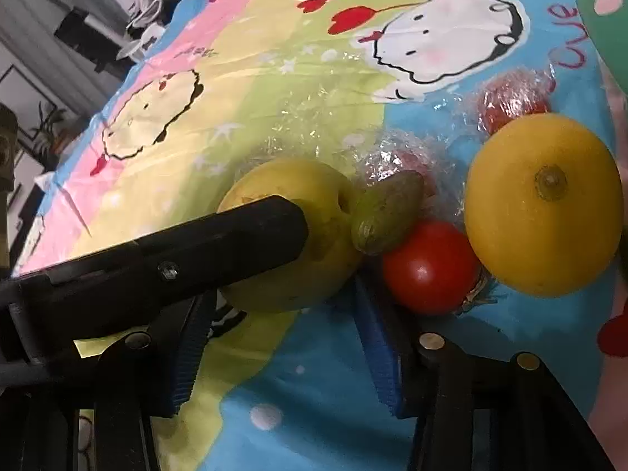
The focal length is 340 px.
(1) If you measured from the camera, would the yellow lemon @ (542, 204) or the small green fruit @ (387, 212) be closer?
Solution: The yellow lemon
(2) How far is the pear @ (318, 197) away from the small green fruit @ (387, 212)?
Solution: Roughly 2.2 cm
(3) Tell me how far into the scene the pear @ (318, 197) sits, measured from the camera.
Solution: Roughly 10.6 cm
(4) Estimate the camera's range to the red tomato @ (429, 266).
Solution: Roughly 9.2 cm
